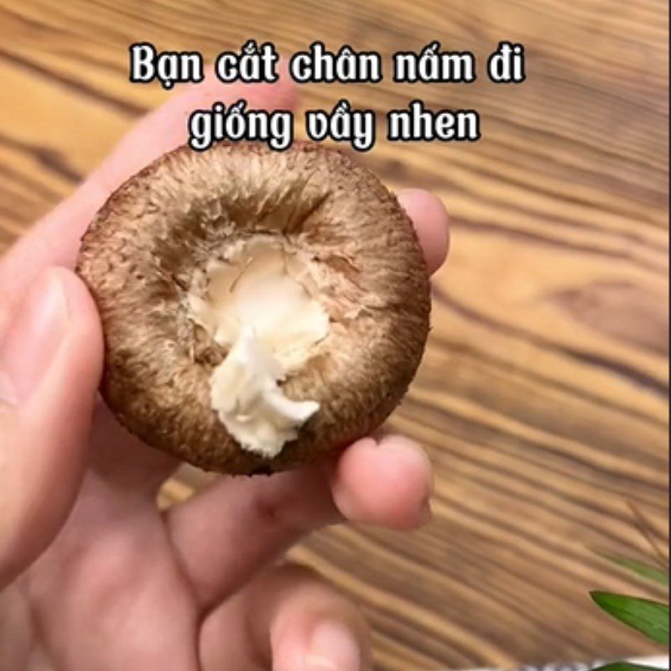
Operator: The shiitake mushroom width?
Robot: It's about 2.1 inches across.
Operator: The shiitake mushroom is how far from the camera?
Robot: I'd estimate 11.6 inches.
